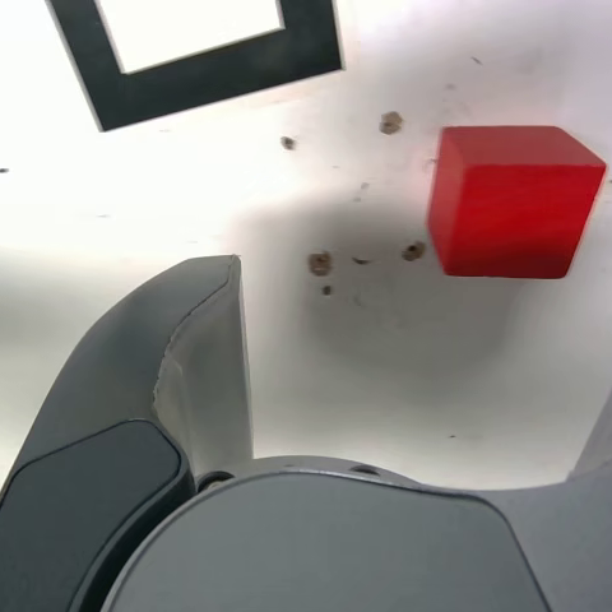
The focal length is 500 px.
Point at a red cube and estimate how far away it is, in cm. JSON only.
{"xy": [514, 190], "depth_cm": 14.9}
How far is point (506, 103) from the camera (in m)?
0.172
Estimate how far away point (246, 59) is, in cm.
17.7
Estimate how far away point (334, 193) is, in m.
0.201
